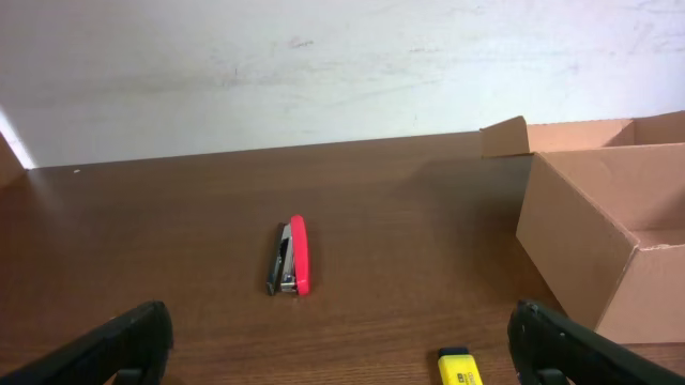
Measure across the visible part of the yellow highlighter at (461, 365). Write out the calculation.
Actual size ≈ 2.6 cm
Edges: (438, 365), (476, 365)
Apparent size = 476 - 438 = 38 px
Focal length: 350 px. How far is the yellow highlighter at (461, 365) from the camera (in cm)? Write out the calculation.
Depth = focal length × actual size / apparent size = 350 × 2.6 / 38 = 23.9 cm
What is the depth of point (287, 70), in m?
0.561
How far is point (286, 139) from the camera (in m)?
0.624
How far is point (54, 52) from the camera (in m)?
0.533
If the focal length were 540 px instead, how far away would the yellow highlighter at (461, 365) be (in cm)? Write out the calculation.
Depth = focal length × actual size / apparent size = 540 × 2.6 / 38 = 36.9 cm
